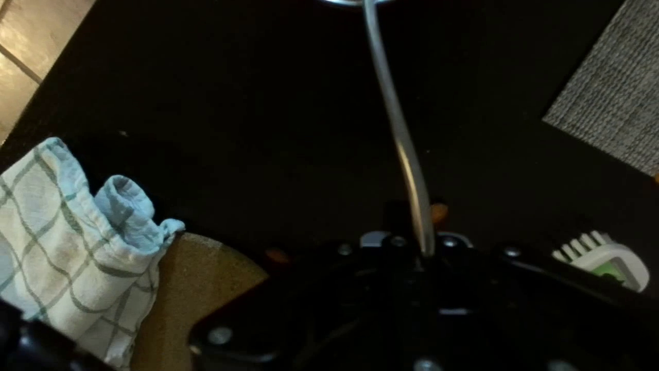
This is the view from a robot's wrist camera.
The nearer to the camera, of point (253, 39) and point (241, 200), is point (253, 39).
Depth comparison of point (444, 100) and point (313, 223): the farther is point (313, 223).
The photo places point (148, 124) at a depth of 9 inches.
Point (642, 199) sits 9 inches from the camera.
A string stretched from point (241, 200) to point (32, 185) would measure 5 inches.
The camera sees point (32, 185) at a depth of 9 inches.
